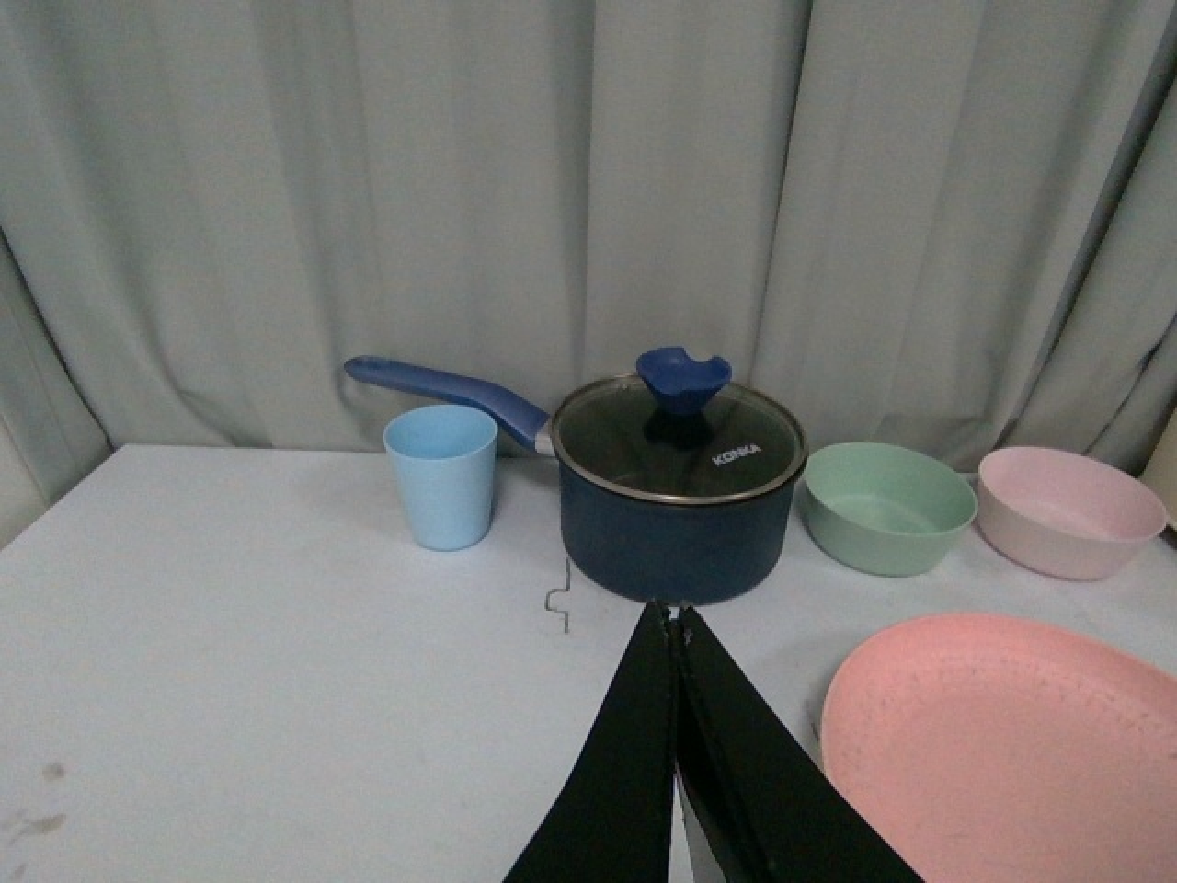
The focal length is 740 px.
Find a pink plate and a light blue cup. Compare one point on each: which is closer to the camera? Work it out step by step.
Pink plate: pixel (1003, 745), depth ≈ 38.6 cm
Light blue cup: pixel (434, 488), depth ≈ 48.6 cm
Compare the depths: 38.6 < 48.6
Answer: pink plate
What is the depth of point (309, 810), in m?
0.355
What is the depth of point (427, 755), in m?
0.382
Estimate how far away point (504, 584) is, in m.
0.501
